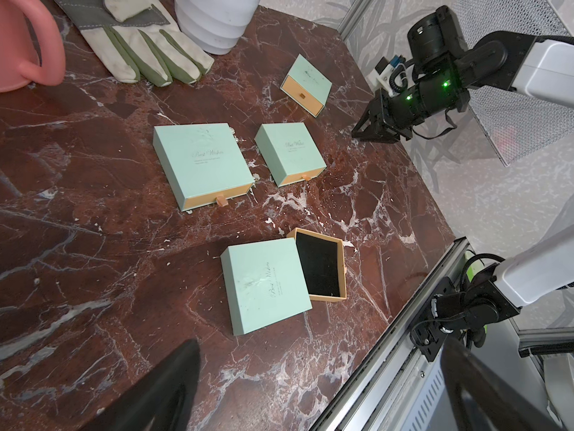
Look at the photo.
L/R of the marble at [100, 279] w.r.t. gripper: left
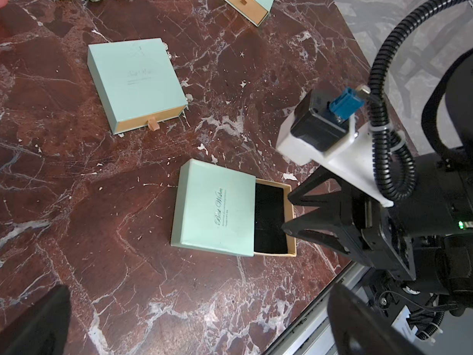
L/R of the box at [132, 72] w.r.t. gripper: left
